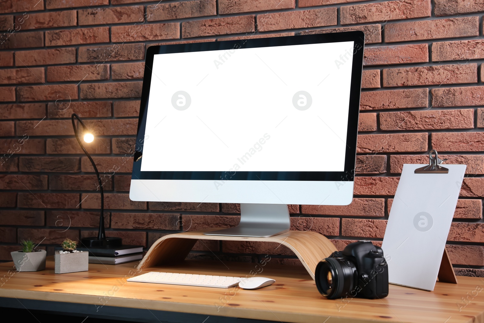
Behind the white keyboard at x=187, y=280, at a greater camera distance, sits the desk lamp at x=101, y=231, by 0.41 m.
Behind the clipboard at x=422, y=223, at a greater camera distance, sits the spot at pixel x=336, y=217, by 0.41 m.
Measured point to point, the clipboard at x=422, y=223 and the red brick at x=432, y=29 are 0.65 m apart.
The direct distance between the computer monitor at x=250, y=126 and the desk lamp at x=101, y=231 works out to 0.59 m.
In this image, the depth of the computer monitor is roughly 1.82 m.
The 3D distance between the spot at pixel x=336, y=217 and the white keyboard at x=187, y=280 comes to 0.62 m.
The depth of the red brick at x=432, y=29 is 1.97 m.
